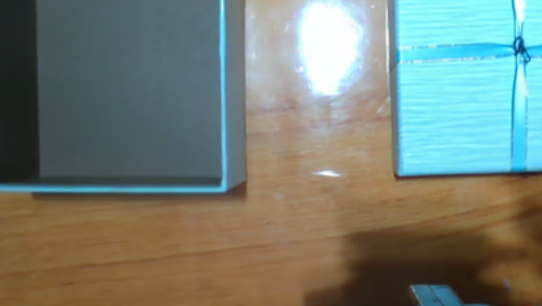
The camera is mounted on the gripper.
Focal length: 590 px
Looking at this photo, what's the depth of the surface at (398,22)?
It's about 14.6in away.

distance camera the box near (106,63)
It's 16.7in away.

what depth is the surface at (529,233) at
That's 15.6in.

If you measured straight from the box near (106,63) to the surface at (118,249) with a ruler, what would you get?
I get 5.1in.

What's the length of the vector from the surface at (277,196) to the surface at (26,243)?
About 7.1in.

